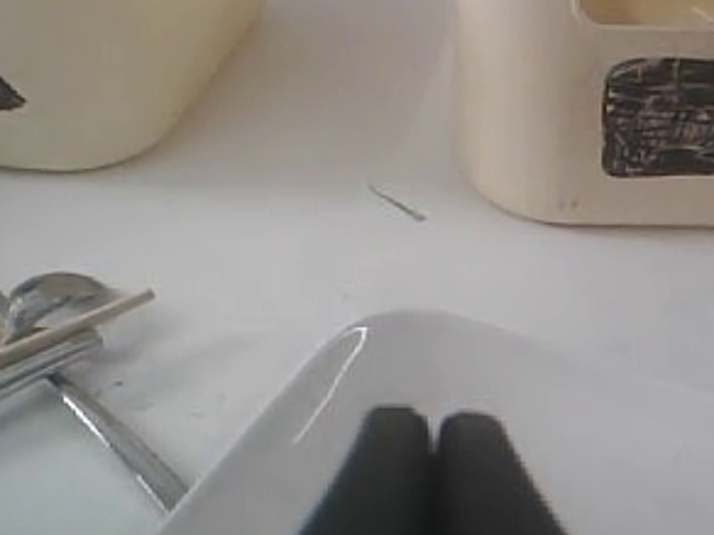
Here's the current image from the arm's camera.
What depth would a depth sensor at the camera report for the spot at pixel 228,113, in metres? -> 0.596m
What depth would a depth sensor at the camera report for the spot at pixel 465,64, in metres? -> 0.481m
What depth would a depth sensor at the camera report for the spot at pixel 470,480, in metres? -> 0.100m
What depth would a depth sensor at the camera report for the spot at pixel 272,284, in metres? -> 0.472m
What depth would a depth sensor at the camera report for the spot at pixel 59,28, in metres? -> 0.500m
